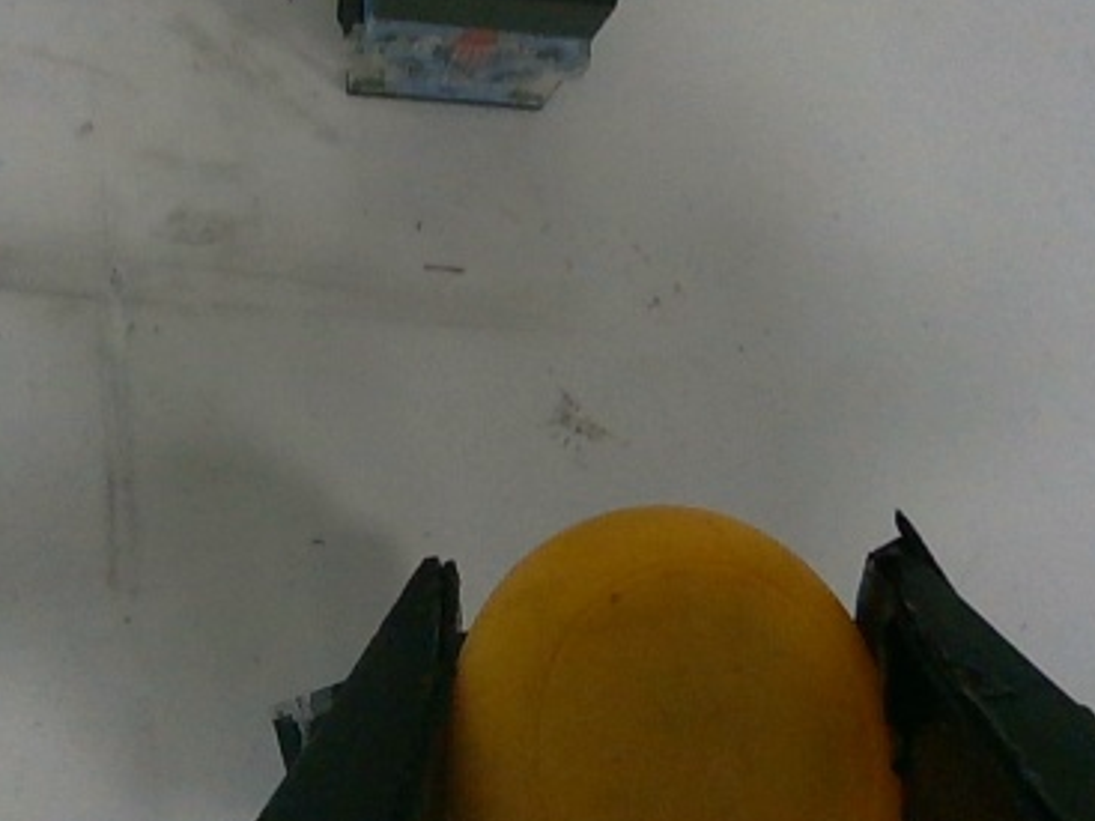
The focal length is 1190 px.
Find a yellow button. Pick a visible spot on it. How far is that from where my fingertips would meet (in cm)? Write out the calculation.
Where the fingertips would meet: at (611, 574), depth ≈ 10.0 cm
Yellow button: at (672, 771), depth ≈ 8.2 cm
Forward = object depth − fingertip depth = 8.2 − 10.0 = -1.8 cm
Right of the fingertips ≈ 0.3 cm
Down from the fingertips ≈ 0.9 cm
Distance = √(forward² + right² + down²) = √((-1.8)² + 0.3² + 0.9²) = 2.0 cm
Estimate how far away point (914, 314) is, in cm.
20.4
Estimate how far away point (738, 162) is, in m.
0.201
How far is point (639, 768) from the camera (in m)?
0.081
